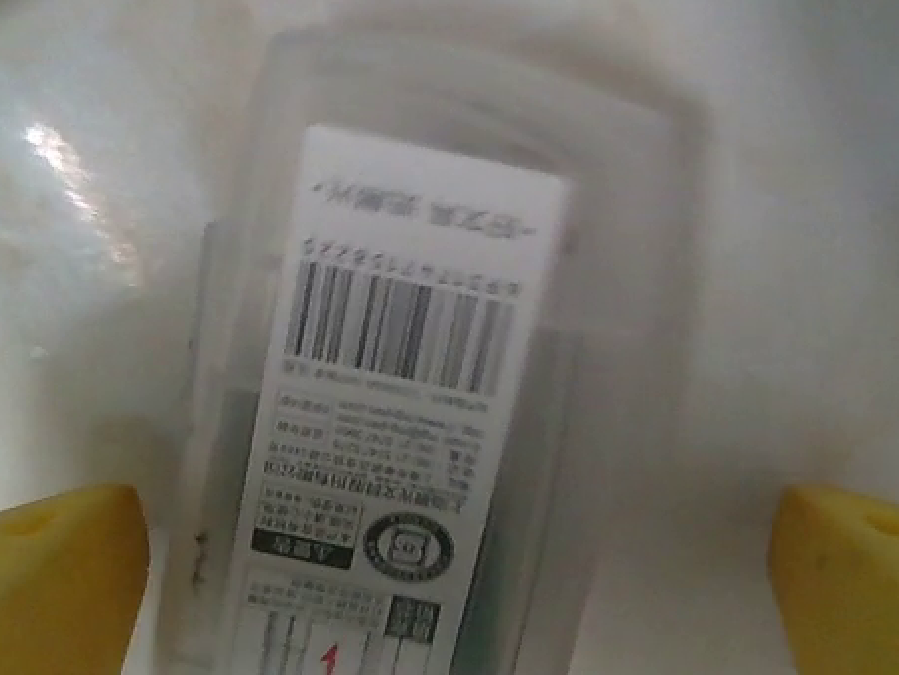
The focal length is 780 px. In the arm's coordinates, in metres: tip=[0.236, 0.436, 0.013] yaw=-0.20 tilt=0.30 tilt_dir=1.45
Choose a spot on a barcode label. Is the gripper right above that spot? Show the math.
Barcode label: at (417, 402)
Going straight down, the gripper lands at: (460, 525)
Offset right in the image ~ -0.004 m
Offset up in the image ~ 0.022 m
Image right, in the arm's axes = (cos(yaw), sin(yaw)) = (cos(-0.20), sin(-0.20)) = (0.980, -0.199)
Image up, in the arm's axes = (-sin(yaw), cos(yaw)) = (0.199, 0.980)
Move = offset right * image right + offset up * image up = -0.004 * (0.980, -0.199) + 0.022 * (0.199, 0.980) = (0.000, 0.022) m
Goal = tip + move = (0.236, 0.436) + (0.000, 0.022) = (0.236, 0.458) m
Distance to move = sqrt(0.000**2 + 0.022**2) = 0.022 m
Lined up (within 0.02 m)? 0.022 >= 0.02, so no
